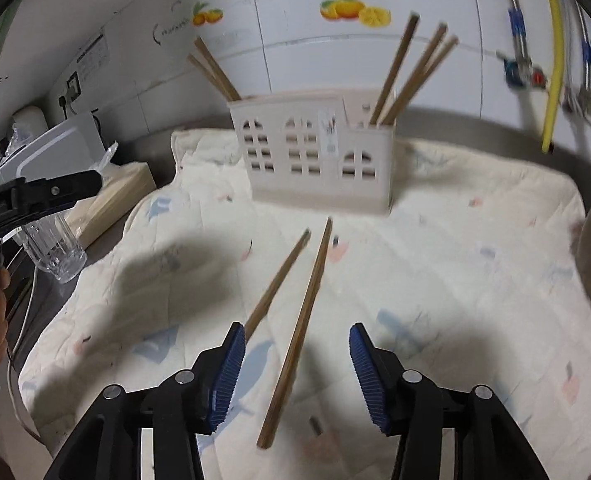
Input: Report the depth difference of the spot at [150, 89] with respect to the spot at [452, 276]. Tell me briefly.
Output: Something like 21.9 centimeters.
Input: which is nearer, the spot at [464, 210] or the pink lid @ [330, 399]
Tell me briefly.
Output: I don't see a pink lid.
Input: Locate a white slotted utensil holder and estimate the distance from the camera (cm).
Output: [316, 156], 27.4 centimeters
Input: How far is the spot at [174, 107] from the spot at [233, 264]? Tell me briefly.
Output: Roughly 40.4 centimeters in a straight line.
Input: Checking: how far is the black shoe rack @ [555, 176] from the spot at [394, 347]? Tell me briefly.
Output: The camera can't see the black shoe rack from here.
